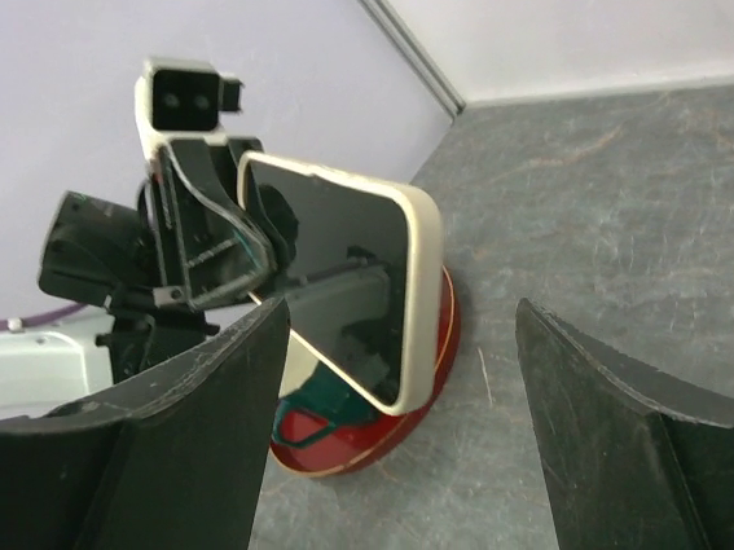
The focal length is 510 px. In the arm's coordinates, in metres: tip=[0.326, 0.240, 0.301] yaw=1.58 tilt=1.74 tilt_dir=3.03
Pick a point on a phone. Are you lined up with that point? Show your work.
Phone: at (361, 236)
Spot straight below the gripper: (405, 313)
Error right in the picture ≈ -0.007 m
Error up in the picture ≈ 0.027 m
Picture right, in the arm's axes = (cos(yaw), sin(yaw)) = (cos(1.58), sin(1.58)) = (-0.009, 1.000)
Picture up, in the arm's axes = (-sin(yaw), cos(yaw)) = (-1.000, -0.009)
Move = error right · picture right + error up · picture up = -0.007 · (-0.009, 1.000) + 0.027 · (-1.000, -0.009) = (-0.027, -0.007) m
Goal = tip + move = (0.326, 0.240) + (-0.027, -0.007) = (0.299, 0.233) m
Length of the move = √((-0.027)² + (-0.007)²) = 0.028 m
Lined up (within 0.02 m)? 0.028 ≥ 0.02, so no
